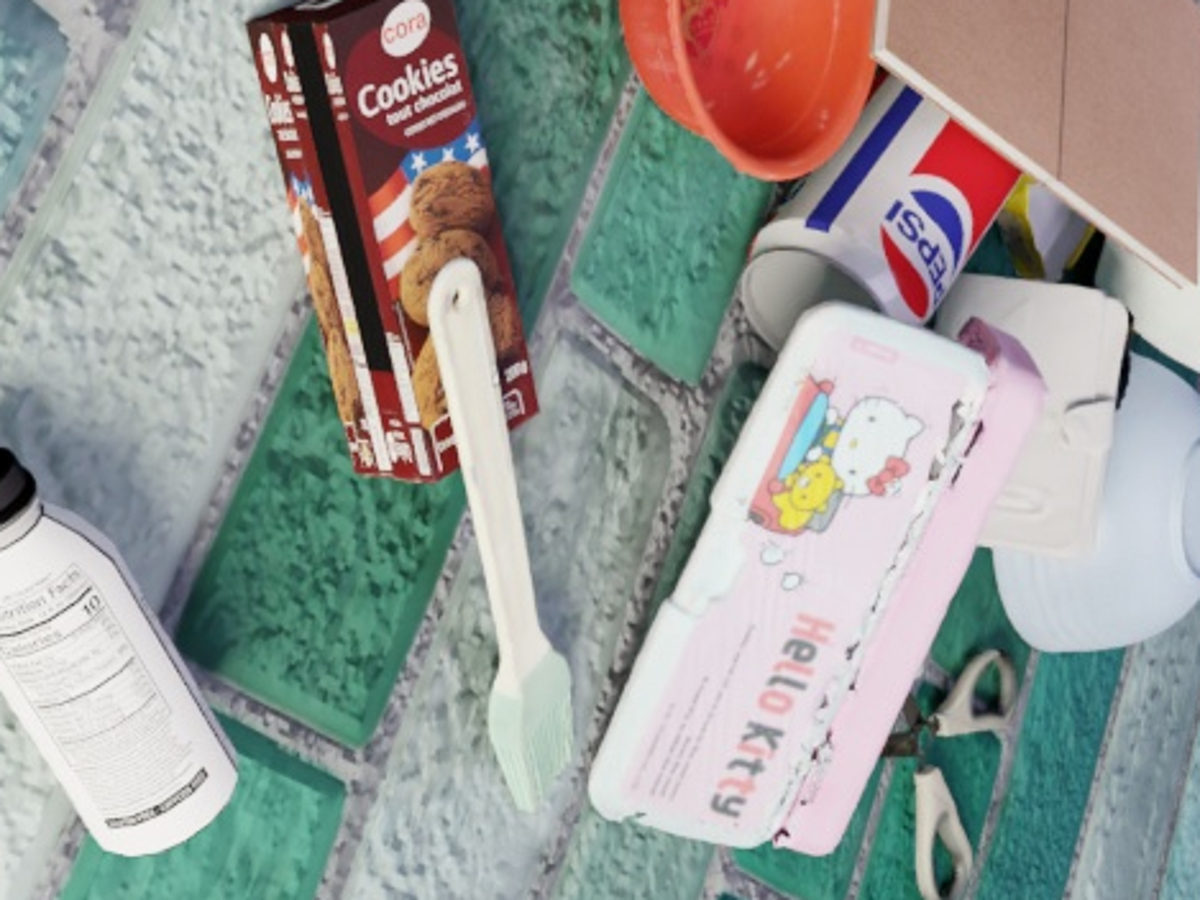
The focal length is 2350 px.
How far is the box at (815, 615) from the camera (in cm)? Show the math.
Edges: (927, 329), (693, 839)
True size across the line of sight: about 20.0 cm
Size in the image = sqrt((927 - 693)^2 + (839 - 329)^2) = 561 px
Distance = focal length * true size / size in the image = 2350 * 20.0 / 561 = 83.8 cm
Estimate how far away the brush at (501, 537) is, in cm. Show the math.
Edges: (462, 258), (543, 806)
True size across the line of sight: about 16.9 cm
Size in the image = sqrt((543 - 462)^2 + (806 - 258)^2) = 554 px
Distance = focal length * true size / size in the image = 2350 * 16.9 / 554 = 71.7 cm
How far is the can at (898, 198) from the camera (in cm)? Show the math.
Edges: (958, 122), (773, 349)
True size across the line of sight: about 11.2 cm
Size in the image = sqrt((958 - 773)^2 + (349 - 122)^2) = 293 px
Distance = focal length * true size / size in the image = 2350 * 11.2 / 293 = 89.8 cm
